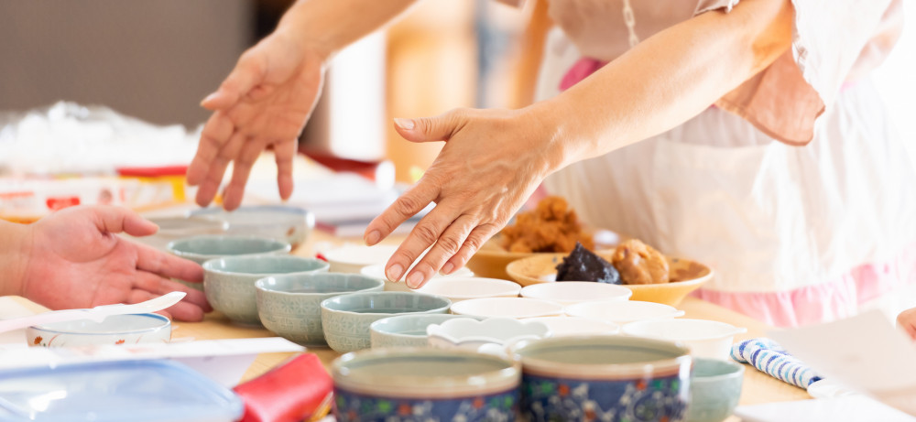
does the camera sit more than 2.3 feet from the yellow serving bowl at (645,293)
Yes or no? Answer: Yes.
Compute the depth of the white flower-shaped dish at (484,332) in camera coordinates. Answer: Roughly 3.3 feet.
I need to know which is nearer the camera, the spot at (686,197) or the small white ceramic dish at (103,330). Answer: The small white ceramic dish at (103,330).
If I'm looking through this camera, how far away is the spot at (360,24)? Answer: Roughly 5.5 feet.
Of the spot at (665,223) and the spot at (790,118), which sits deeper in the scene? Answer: The spot at (665,223).
